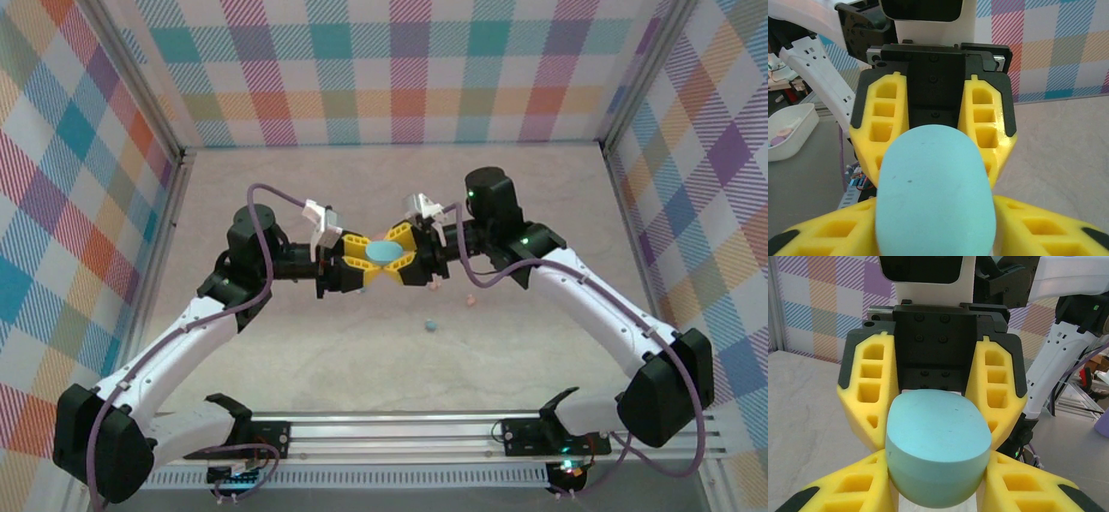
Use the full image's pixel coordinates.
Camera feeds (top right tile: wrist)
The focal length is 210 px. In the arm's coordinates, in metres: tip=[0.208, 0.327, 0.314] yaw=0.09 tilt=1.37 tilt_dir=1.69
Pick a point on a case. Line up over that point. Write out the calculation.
Case: at (936, 192)
Going straight down, the gripper lands at: (939, 207)
Error right in the image ≈ 0.002 m
Error up in the image ≈ -0.010 m (as if seen from straight overhead; perspective puts the point's pixel above the landing spot)
Image right, in the arm's axes = (cos(yaw), sin(yaw)) = (cos(0.09), sin(0.09)) = (0.996, 0.090)
Image up, in the arm's axes = (-sin(yaw), cos(yaw)) = (-0.090, 0.996)
Move = error right × image right + error up × image up = 0.002 × (0.996, 0.090) + (-0.010) × (-0.090, 0.996) = (0.003, -0.010) m
New position = tip + move = (0.208, 0.327) + (0.003, -0.010) = (0.211, 0.317) m
Length of the move = √(0.003² + (-0.010)²) = 0.010 m
Lined up to begin with (within 0.02 m)? 0.010 < 0.02, so yes
